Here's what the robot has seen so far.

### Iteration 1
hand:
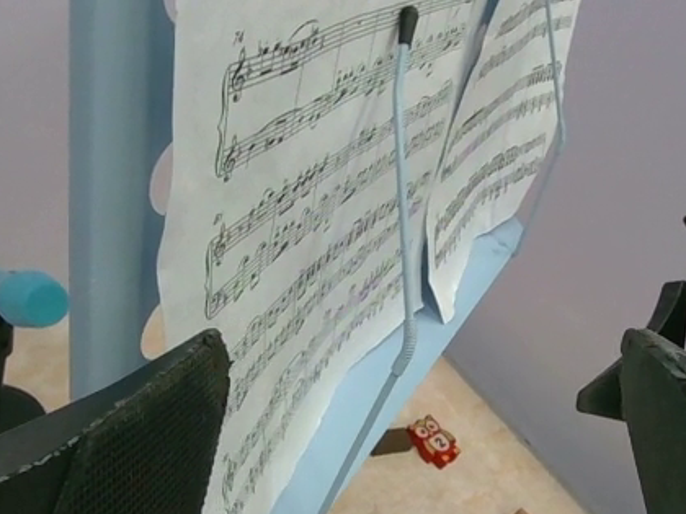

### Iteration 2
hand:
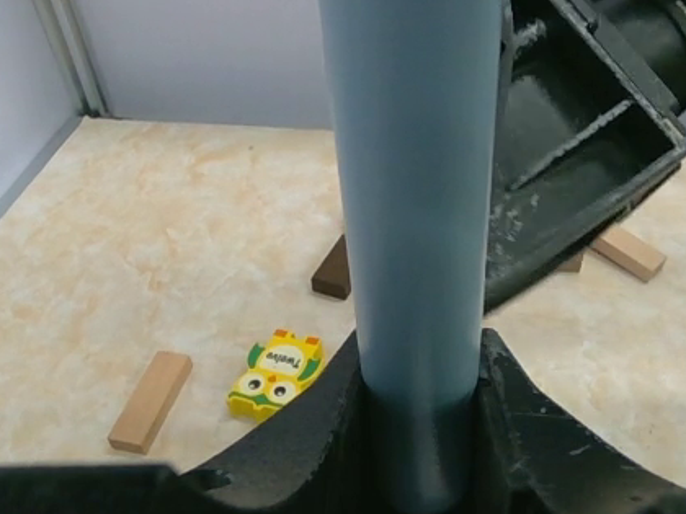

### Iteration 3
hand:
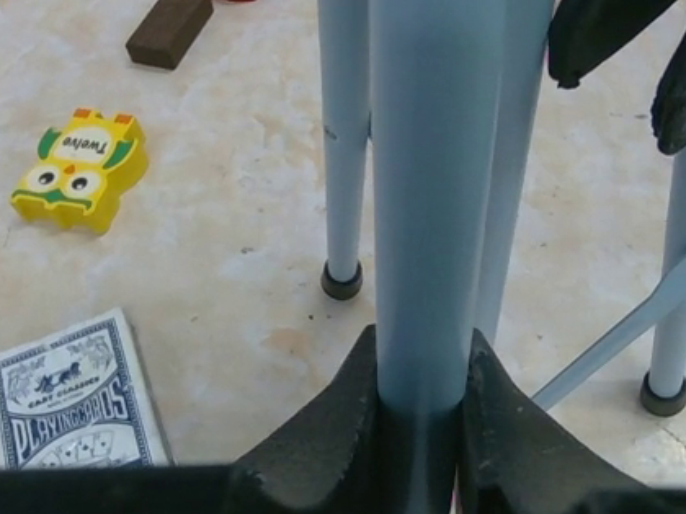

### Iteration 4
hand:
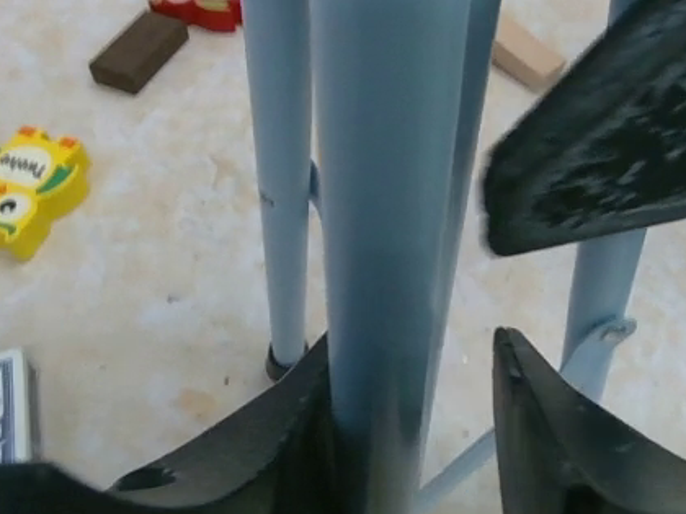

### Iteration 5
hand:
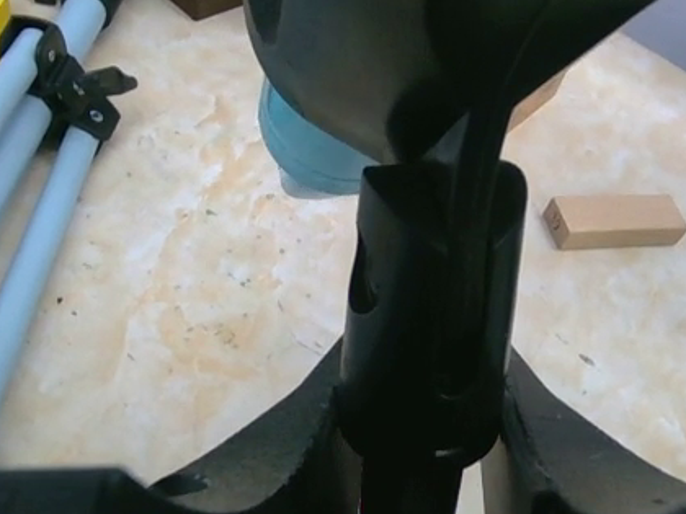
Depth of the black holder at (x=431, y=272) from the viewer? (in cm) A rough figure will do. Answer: 8 centimeters
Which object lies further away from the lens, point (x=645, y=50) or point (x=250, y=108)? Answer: point (x=645, y=50)
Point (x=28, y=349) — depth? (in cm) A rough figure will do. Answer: 27 centimeters
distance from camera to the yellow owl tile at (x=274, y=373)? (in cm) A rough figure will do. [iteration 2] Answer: 50 centimeters
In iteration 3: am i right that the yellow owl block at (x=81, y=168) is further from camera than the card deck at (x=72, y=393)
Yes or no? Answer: yes
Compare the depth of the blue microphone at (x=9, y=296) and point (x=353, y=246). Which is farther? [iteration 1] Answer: the blue microphone at (x=9, y=296)
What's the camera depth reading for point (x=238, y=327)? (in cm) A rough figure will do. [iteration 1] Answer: 21 centimeters
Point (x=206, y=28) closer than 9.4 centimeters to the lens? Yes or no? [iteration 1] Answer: no
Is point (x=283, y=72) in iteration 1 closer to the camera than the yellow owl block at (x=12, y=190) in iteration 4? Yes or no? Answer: yes
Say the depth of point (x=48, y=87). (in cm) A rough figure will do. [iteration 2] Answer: 79 centimeters
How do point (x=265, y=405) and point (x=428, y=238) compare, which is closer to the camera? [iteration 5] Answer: point (x=428, y=238)
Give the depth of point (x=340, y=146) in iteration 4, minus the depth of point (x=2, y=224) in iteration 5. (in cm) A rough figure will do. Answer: -23 centimeters
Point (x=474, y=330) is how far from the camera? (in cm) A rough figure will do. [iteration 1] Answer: 114 centimeters
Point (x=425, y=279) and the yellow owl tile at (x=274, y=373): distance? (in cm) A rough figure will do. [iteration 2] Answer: 42 centimeters
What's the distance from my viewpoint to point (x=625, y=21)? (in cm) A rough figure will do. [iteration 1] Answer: 89 centimeters
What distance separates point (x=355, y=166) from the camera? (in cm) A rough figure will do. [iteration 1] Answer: 25 centimeters
